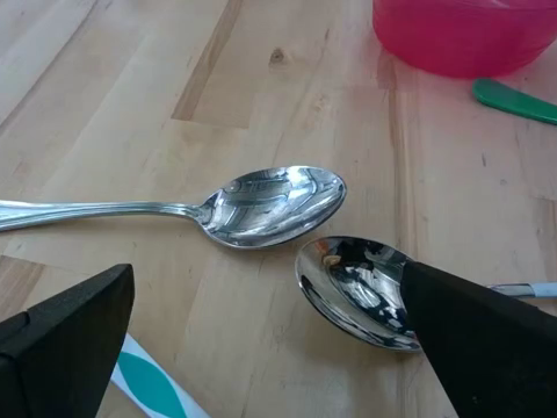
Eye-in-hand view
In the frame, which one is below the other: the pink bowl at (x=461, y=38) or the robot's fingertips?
the robot's fingertips
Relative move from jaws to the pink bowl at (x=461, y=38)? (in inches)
right 4.3 / up 2.9 / forward 4.7
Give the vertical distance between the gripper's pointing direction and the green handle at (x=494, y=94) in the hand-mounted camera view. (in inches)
up 1.8
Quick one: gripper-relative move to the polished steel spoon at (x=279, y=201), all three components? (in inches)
right 0.3 / up 0.3 / forward 1.9
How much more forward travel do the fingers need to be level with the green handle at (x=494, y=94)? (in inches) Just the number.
4.7
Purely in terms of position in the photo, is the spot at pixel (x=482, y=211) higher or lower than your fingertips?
higher
